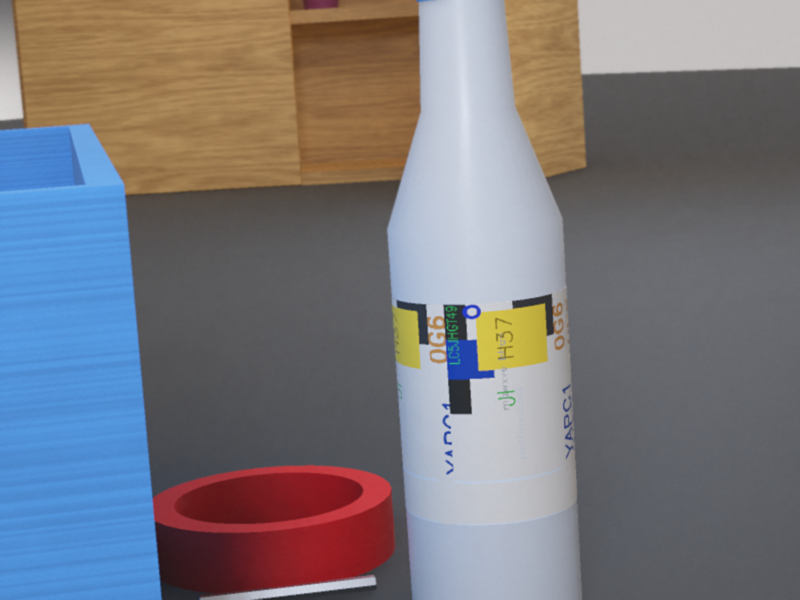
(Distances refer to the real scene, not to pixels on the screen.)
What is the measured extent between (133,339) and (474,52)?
172mm

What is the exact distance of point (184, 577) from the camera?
0.66m

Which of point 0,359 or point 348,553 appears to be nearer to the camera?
point 0,359

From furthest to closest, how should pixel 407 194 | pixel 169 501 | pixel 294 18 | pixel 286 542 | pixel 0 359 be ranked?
1. pixel 294 18
2. pixel 169 501
3. pixel 286 542
4. pixel 407 194
5. pixel 0 359

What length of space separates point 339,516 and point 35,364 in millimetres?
227

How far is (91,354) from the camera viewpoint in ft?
1.51

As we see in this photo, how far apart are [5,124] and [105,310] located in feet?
16.36

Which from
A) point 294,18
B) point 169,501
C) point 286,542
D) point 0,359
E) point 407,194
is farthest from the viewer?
point 294,18

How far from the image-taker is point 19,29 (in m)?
2.41

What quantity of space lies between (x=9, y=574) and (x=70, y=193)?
0.10 metres

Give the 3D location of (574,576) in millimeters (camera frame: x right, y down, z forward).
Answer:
(60, 96, 602)

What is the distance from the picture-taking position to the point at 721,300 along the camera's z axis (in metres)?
1.24

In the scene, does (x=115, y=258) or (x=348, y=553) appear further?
(x=348, y=553)

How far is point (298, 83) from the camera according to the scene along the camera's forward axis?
2.57 metres

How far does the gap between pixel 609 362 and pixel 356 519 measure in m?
0.41

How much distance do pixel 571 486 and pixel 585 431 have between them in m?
0.28

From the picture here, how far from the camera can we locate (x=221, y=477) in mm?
734

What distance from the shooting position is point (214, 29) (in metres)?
2.39

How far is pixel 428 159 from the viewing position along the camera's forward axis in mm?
577

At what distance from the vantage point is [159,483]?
82.8cm

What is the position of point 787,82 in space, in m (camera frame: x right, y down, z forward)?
(1.026, -0.576, 4.611)

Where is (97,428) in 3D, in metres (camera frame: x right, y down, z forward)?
(-0.081, 0.034, 0.464)
